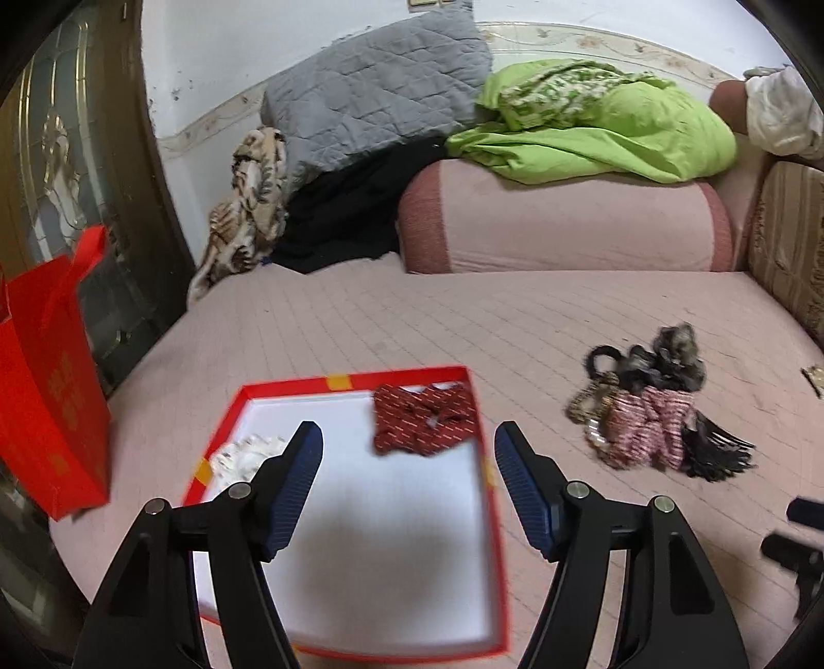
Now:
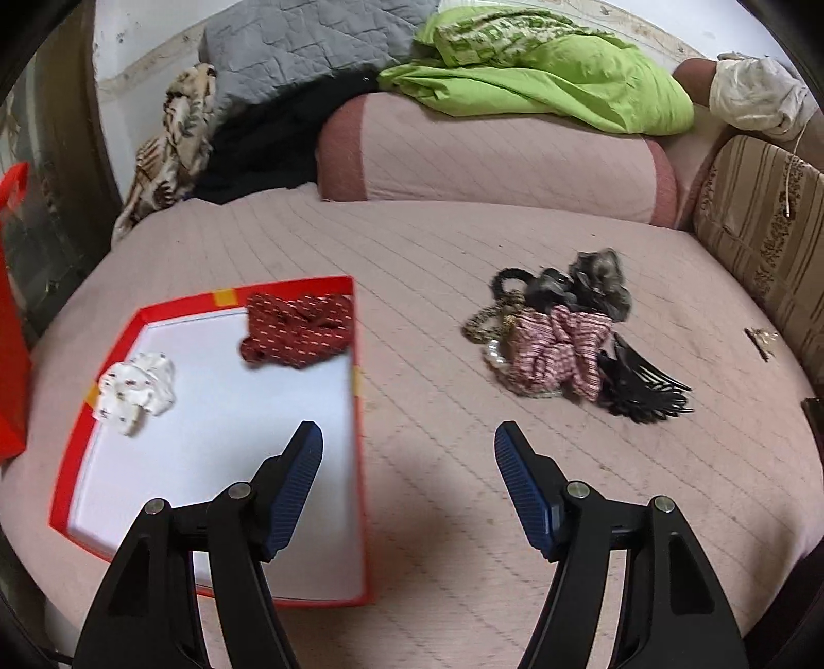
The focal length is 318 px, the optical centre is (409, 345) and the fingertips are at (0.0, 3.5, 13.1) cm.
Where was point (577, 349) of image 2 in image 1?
[664, 426]
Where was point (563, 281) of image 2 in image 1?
[648, 358]
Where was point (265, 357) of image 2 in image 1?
[395, 447]
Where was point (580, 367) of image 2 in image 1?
[667, 442]
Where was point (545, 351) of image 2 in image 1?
[640, 431]
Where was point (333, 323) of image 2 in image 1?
[459, 416]
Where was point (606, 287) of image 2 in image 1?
[684, 360]
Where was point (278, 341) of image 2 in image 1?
[411, 435]
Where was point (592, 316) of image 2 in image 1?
[676, 395]
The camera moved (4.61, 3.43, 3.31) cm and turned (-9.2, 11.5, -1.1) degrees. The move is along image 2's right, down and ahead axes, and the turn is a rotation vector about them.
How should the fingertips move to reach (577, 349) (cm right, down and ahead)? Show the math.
Same point in image 1: (664, 426)
Lens distortion: too large to triangulate
Depth by eye ≈ 21.2 cm
Right of the camera ≈ 12.4 cm
Down from the camera ≈ 0.3 cm
Offset = (right, down, depth) − fingertips = (12.4, 0.3, 21.2) − (0.0, 3.5, 13.1) = (12.4, -3.2, 8.1) cm
Is that point where the fingertips would close? no
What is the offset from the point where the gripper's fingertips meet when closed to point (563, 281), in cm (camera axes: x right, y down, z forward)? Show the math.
Same point in image 1: (648, 358)
Lens distortion: too large to triangulate
Depth by eye ≈ 28.6 cm
Right of the camera ≈ 15.3 cm
Down from the camera ≈ -6.4 cm
Offset = (right, down, depth) − fingertips = (15.3, -6.4, 28.6) − (0.0, 3.5, 13.1) = (15.3, -9.9, 15.5) cm
Is that point where the fingertips would close? no
